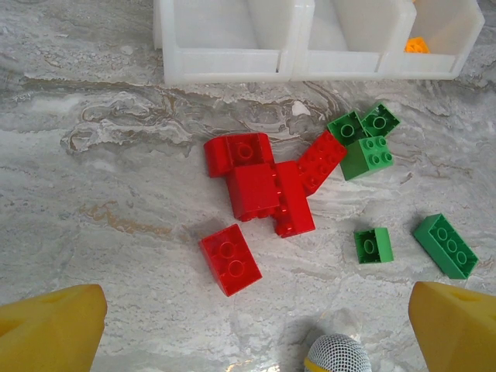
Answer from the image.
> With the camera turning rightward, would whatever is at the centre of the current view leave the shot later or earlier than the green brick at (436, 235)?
Earlier.
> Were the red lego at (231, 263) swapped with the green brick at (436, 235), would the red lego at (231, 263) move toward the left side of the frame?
No.
